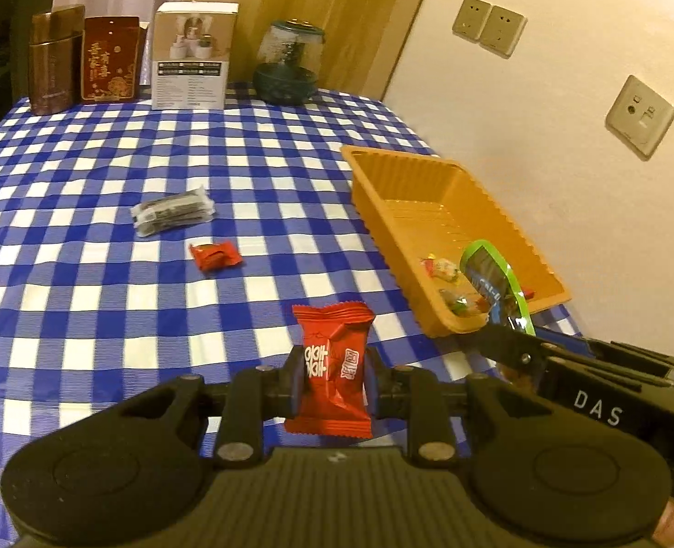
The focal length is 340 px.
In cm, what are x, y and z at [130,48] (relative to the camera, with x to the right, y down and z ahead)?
(-35.1, -38.3, 41.1)

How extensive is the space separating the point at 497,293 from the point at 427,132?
1.952 feet

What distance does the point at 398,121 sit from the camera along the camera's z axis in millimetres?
717

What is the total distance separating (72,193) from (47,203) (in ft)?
0.120

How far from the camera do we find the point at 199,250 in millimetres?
299

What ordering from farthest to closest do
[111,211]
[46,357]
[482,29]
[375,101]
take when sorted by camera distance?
[375,101] > [482,29] > [111,211] > [46,357]

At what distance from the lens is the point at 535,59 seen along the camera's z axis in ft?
1.339

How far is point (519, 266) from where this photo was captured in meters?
0.398

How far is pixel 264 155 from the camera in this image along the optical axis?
1.544ft

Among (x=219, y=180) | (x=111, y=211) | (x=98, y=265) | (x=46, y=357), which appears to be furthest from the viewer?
(x=219, y=180)

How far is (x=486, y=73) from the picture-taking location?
0.507 meters

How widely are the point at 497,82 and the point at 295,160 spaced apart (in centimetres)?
38.5

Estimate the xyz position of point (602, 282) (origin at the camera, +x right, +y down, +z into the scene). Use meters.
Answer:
(0.371, 0.014, 0.375)

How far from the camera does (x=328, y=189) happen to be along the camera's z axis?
45.4cm

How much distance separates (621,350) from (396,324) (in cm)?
21.5

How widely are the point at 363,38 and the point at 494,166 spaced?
1.396 feet

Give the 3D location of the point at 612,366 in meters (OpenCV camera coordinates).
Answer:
(0.111, 0.037, 0.101)

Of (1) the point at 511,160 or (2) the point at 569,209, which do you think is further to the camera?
(1) the point at 511,160

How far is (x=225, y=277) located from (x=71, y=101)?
511mm

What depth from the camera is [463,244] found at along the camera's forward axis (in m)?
0.456

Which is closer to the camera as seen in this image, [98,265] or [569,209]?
[98,265]

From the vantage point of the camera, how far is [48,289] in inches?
9.15

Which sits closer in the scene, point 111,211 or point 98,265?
point 98,265
